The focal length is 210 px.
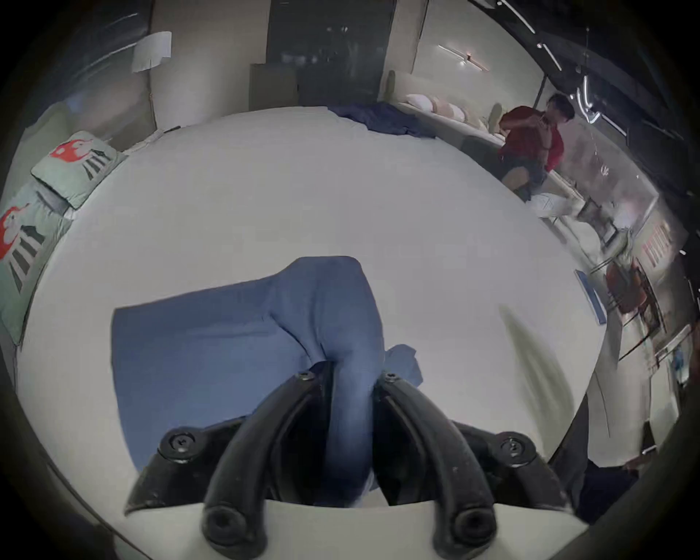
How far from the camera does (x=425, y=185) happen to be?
0.356 metres

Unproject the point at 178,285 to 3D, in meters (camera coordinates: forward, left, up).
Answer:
(0.167, 0.178, -0.005)

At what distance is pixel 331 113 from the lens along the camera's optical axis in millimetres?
710

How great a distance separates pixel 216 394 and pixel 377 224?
0.806 ft

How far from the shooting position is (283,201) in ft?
0.865

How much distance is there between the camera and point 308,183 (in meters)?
0.300

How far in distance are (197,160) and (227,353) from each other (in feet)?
1.572

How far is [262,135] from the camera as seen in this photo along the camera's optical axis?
0.456 m

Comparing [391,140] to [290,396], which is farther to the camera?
[391,140]

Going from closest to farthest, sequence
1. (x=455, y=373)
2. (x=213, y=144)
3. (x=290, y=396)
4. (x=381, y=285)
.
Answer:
(x=290, y=396), (x=455, y=373), (x=381, y=285), (x=213, y=144)

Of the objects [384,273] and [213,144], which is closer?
[384,273]

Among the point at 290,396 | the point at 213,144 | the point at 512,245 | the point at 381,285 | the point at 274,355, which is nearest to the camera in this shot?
the point at 290,396

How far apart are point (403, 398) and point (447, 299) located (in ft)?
0.504

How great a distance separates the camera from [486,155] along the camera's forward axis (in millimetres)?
1186

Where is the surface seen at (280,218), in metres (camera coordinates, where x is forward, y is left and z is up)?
(0.241, 0.086, 0.078)

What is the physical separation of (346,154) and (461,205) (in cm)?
25.9

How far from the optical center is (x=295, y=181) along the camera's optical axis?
30.0 cm

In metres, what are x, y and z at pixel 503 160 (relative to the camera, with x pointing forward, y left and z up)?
(1.006, -1.045, 0.818)

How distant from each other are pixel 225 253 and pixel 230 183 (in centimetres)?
17.2

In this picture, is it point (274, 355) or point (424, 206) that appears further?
point (424, 206)

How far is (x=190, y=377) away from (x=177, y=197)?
317 mm

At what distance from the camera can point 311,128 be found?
511 millimetres

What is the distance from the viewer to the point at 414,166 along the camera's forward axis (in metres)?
0.407
